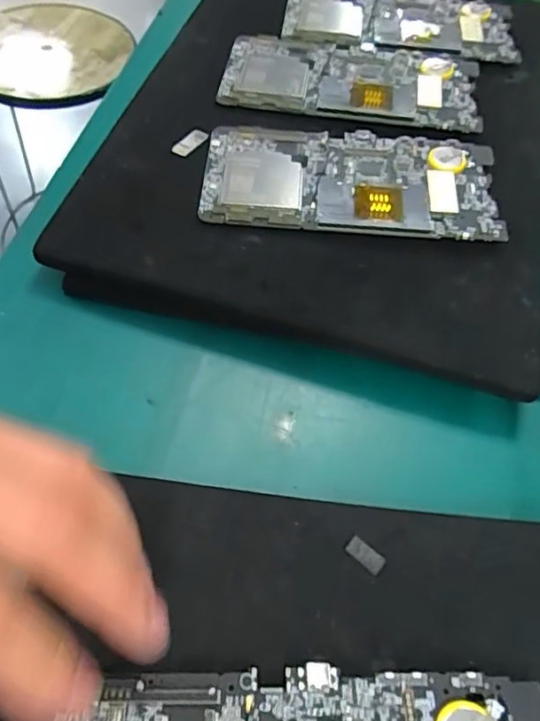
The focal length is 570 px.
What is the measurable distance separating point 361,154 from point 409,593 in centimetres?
22.4

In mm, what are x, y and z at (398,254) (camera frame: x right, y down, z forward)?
(64, -53, 290)

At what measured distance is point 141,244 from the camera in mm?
288

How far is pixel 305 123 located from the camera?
0.33 meters

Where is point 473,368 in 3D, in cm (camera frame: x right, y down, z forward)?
(9.0, 0.3, 25.9)

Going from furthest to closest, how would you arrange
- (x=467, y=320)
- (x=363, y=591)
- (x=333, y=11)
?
(x=333, y=11)
(x=467, y=320)
(x=363, y=591)

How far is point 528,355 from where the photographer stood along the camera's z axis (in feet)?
0.89

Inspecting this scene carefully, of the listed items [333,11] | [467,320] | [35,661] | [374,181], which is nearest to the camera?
[35,661]

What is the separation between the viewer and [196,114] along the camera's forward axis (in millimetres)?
335

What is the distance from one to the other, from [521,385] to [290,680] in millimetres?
156

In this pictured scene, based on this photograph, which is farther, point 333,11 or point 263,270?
point 333,11

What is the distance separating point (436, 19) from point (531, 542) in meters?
0.34

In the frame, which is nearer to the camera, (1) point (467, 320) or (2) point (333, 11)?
(1) point (467, 320)

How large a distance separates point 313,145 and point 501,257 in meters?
0.12

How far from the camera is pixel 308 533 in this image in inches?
9.07

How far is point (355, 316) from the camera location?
271mm

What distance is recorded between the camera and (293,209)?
0.967ft

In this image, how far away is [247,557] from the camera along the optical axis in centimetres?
22.5

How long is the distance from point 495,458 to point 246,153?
8.07 inches

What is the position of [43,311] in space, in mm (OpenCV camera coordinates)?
(-117, -25, 289)

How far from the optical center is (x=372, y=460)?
294mm

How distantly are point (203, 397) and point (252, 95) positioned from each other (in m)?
0.18
